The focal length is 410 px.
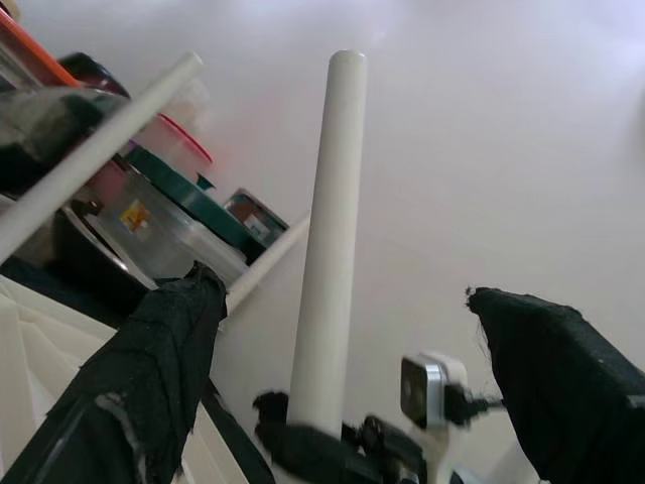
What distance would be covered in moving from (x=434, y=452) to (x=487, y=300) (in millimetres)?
191

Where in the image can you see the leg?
(328,253)

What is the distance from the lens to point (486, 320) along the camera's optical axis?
95 mm

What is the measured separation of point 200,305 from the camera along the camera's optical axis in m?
0.08

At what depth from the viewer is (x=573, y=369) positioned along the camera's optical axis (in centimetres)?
7.0

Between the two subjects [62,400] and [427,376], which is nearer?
[62,400]

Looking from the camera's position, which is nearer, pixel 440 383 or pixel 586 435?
pixel 586 435

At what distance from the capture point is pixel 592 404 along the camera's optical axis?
6.6 centimetres

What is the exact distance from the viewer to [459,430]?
0.813 ft

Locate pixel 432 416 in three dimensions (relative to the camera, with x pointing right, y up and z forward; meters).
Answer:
(0.064, -0.106, 0.247)

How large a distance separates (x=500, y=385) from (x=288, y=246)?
62.4 centimetres

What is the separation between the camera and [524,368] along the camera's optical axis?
8.2 centimetres

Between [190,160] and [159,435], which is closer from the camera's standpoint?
[159,435]

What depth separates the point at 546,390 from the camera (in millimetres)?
76

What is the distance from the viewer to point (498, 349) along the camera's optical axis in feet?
0.30

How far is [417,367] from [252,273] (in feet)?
1.52

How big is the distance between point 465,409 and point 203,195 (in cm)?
55.0

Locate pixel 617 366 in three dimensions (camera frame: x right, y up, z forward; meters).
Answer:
(0.046, -0.020, 0.065)
